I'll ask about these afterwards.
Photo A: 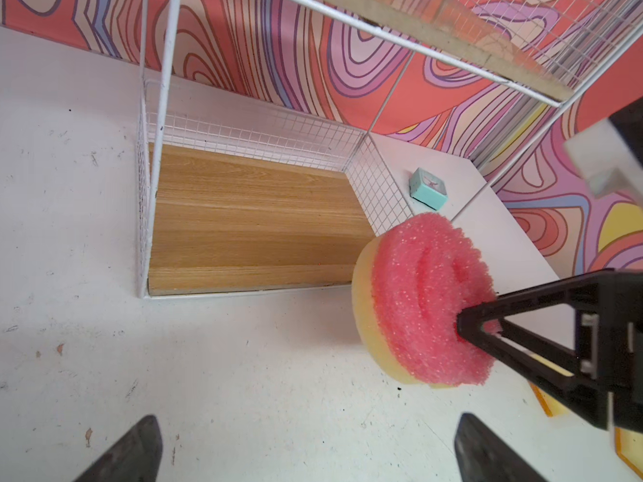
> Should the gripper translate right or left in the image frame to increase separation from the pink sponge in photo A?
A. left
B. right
A
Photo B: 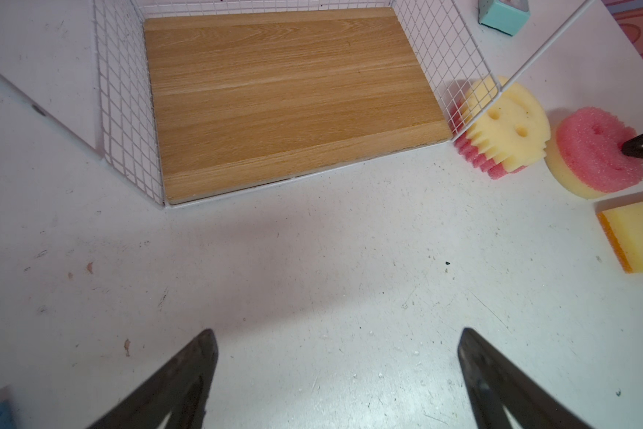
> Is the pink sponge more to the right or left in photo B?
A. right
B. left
A
